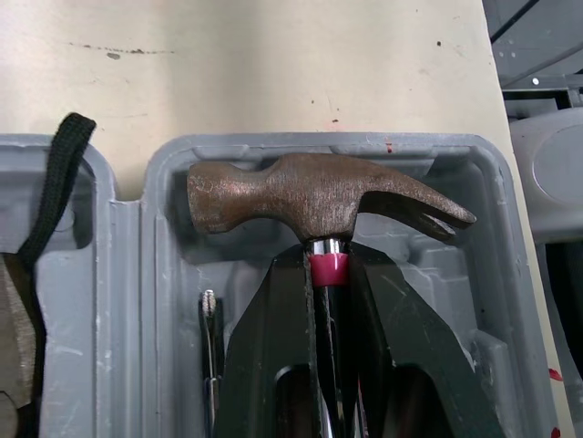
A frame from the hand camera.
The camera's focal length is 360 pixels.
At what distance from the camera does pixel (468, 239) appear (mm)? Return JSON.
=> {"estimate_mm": 130}
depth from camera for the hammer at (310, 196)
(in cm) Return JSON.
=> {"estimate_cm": 9.5}
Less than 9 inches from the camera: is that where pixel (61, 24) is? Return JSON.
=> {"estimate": true}
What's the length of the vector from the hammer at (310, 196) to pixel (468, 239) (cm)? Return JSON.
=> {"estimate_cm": 7.0}
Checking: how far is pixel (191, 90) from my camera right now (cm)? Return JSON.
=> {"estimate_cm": 13.2}
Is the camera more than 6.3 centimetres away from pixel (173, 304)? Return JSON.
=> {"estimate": true}
